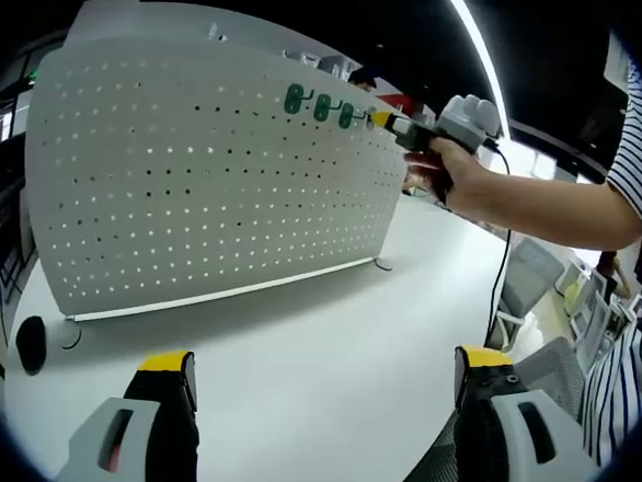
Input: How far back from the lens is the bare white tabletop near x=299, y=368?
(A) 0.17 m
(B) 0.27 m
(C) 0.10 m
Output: (B)
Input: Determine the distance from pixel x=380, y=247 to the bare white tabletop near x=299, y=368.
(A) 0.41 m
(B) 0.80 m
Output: (A)
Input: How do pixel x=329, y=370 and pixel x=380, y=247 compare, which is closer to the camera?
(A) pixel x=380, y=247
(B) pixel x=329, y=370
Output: (B)
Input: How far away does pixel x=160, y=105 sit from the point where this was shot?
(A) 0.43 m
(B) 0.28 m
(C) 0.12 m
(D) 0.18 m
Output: (D)
